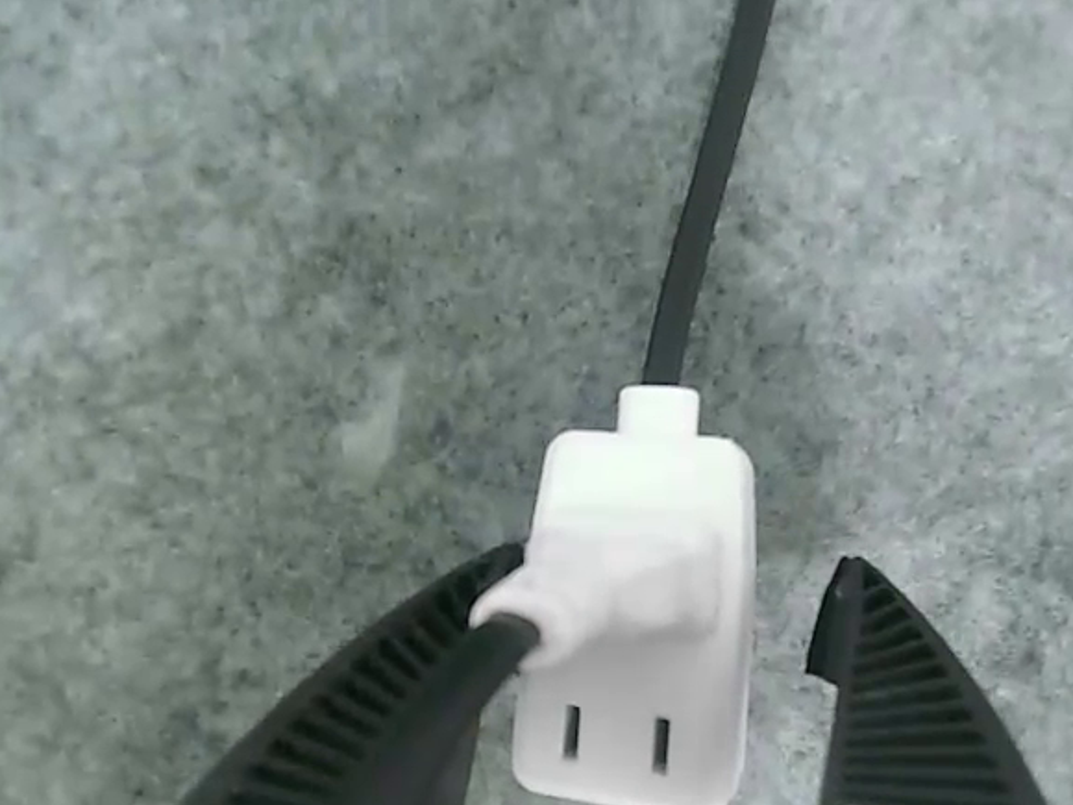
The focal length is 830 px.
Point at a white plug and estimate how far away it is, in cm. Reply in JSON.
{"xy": [663, 496], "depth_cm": 11.1}
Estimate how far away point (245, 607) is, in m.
0.131
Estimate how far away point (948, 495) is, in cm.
14.1
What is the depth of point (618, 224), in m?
0.133
